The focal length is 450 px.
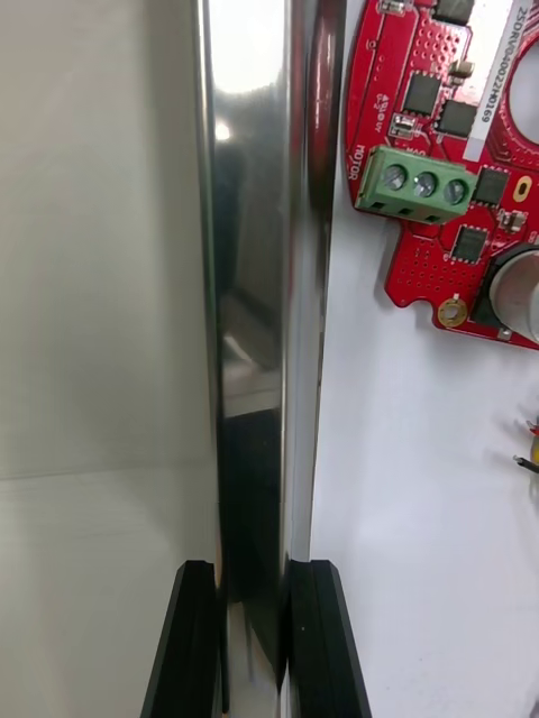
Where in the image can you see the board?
(448, 168)

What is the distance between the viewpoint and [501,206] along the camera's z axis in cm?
9.2

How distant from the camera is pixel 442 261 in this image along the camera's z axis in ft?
0.31

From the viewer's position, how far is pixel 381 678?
13.4cm

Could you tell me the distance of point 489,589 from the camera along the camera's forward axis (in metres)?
0.12

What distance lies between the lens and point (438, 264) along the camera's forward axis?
9.4cm

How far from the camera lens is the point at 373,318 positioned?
9.7cm

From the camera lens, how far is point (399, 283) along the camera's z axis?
9.5cm
